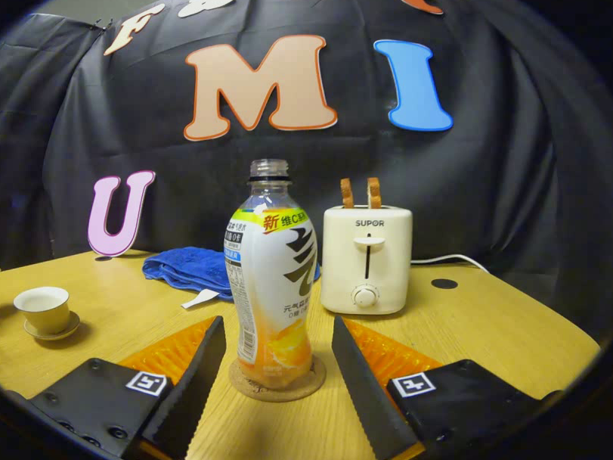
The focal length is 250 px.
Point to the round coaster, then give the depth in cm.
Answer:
(276, 386), 17.6 cm

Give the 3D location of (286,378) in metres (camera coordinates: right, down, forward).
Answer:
(-0.014, 0.145, 0.173)

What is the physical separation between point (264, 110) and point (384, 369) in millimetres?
608

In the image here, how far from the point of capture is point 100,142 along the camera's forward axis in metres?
0.581

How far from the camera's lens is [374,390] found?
7.4 centimetres

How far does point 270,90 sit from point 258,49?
0.537 ft

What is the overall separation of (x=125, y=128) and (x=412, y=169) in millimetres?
867

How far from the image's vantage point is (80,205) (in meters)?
0.625

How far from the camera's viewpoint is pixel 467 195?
491 millimetres

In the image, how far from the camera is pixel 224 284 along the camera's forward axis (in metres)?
0.413

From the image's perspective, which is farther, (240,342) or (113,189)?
(113,189)

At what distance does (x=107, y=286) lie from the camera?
0.382 meters

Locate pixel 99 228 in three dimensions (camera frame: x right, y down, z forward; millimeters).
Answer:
(-725, 6, 630)

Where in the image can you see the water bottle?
(271, 285)

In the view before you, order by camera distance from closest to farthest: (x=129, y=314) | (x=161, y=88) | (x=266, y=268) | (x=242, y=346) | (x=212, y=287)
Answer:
(x=266, y=268) < (x=242, y=346) < (x=129, y=314) < (x=212, y=287) < (x=161, y=88)

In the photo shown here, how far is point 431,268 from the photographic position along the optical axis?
538mm

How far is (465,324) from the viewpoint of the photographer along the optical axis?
27.3 cm

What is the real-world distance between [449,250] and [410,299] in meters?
0.248

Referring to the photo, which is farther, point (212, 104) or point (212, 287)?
point (212, 104)
